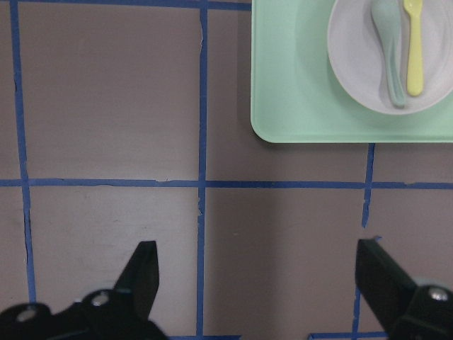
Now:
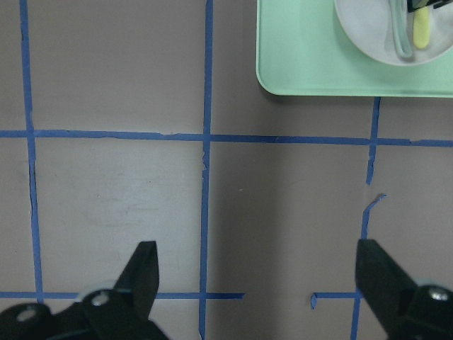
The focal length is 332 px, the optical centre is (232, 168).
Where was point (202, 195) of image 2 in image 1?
[197, 240]
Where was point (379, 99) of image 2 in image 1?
[374, 145]
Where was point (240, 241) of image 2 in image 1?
[236, 284]
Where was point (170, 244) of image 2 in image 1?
[166, 289]
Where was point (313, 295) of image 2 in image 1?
[310, 335]
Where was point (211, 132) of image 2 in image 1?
[207, 179]
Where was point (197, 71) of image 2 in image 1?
[191, 120]
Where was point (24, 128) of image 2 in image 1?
[18, 177]
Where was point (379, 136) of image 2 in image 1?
[373, 180]
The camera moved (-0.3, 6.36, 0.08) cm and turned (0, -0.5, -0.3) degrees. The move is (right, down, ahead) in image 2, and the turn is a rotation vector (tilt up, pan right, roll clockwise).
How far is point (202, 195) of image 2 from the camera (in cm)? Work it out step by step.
Match in image 1: (197, 240)
Lens distortion: small
With the camera's turn undone = (197, 240) rotated by (0, 0.5, 0.3) degrees = (200, 240)
Disparity in y = 240 - 195 = 45 px
Pixels from centre = 240 - 168 = 72 px
Depth = (focal length * move down - pixels from centre * move ahead) / disparity = (332 * 6.36 - 72 * 0.08) / 45 = (2111.52 - 5.76) / 45 = 2105.76 / 45 = 46.8 cm
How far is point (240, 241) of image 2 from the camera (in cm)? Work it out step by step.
Match in image 1: (236, 284)
Lens distortion: small
With the camera's turn undone = (236, 284) rotated by (0, 0.5, 0.3) degrees = (238, 284)
Disparity in y = 284 - 241 = 43 px
Pixels from centre = 284 - 168 = 116 px
Depth = (focal length * move down - pixels from centre * move ahead) / disparity = (332 * 6.36 - 116 * 0.08) / 43 = (2111.52 - 9.28) / 43 = 2102.24 / 43 = 48.9 cm
